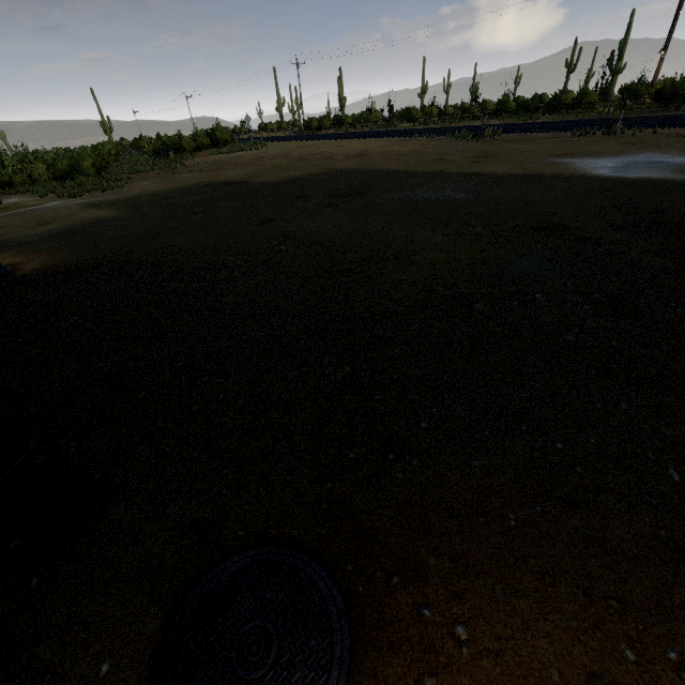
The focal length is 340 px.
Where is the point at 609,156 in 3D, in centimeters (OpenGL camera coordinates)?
(858, 596, -1100)

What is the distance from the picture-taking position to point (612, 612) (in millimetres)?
1545

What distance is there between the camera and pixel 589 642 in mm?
1465

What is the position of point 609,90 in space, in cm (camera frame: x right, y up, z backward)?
(3343, 3155, -4288)

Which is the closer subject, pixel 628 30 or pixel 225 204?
pixel 225 204

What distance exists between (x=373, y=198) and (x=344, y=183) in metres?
2.89

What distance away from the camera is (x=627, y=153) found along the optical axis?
36.3ft

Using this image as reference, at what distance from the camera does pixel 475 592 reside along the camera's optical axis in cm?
165

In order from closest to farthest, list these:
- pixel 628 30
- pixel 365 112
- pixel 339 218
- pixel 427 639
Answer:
pixel 427 639 → pixel 339 218 → pixel 628 30 → pixel 365 112

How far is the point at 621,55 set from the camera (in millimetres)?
40406

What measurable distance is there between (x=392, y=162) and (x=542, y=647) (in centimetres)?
1633

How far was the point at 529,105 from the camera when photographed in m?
28.0

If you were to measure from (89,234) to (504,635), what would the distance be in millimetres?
10900

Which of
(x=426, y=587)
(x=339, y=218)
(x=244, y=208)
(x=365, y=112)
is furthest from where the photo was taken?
(x=365, y=112)

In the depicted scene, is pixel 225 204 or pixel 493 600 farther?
pixel 225 204

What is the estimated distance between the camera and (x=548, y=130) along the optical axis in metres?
18.2

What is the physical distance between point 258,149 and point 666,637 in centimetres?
3312

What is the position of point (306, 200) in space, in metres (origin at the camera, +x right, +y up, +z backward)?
(-1.04, 4.11, -9.93)

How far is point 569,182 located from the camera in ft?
28.1

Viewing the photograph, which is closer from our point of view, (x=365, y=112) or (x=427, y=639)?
(x=427, y=639)

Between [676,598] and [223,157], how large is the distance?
102ft

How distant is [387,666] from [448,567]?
0.51 metres

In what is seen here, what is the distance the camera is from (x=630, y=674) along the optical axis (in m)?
1.38
